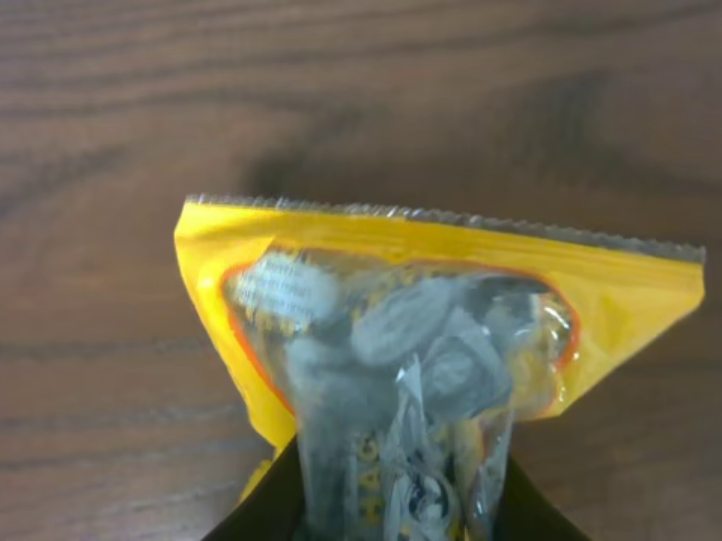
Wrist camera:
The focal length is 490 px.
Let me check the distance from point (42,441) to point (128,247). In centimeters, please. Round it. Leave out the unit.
6

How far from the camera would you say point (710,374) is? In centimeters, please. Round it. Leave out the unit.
13

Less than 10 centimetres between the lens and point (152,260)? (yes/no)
no

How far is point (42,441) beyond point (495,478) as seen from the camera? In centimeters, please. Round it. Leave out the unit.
8

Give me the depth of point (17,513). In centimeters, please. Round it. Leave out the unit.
14

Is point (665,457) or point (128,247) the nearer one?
point (665,457)

